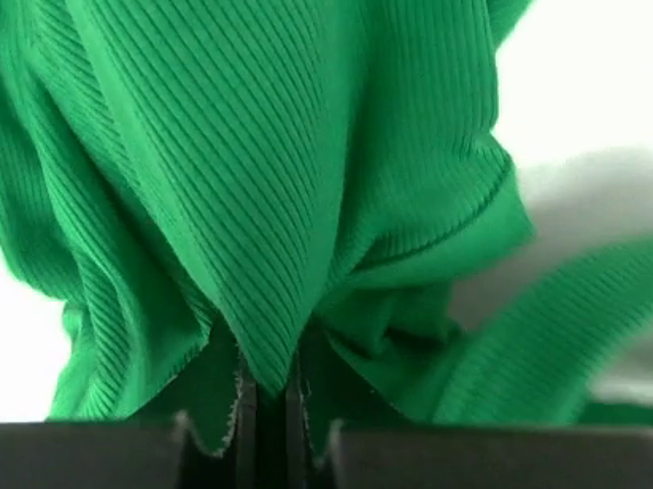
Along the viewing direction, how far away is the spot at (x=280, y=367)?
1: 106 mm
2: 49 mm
1: 106 mm

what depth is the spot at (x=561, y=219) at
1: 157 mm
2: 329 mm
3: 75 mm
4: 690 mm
1: 157 mm

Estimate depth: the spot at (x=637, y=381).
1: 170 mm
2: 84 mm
1: 170 mm

